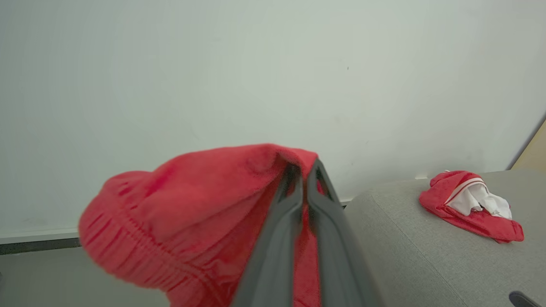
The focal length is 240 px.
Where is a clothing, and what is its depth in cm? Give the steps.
Location: (459, 192)
Opposite edges: (465, 229), (487, 188)
Apparent size = √((487 − 465)² + (229 − 188)²) = 47 px
Real size ≈ 10.5 cm
Depth = focal length × real size ÷ apparent size = 240 × 10.5 ÷ 47 = 53.6 cm
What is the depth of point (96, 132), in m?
0.531
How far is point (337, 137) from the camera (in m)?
0.811
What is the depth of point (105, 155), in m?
0.564
